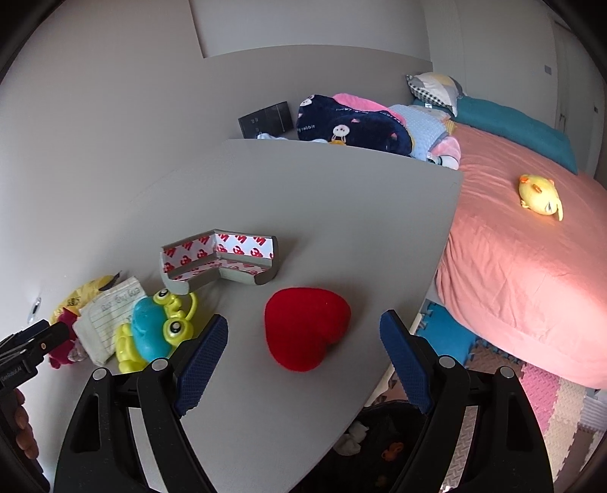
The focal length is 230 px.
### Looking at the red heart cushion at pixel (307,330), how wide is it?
1.7 inches.

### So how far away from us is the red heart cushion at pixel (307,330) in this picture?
4.4 inches.

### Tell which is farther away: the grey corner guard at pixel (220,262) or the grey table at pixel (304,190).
The grey table.

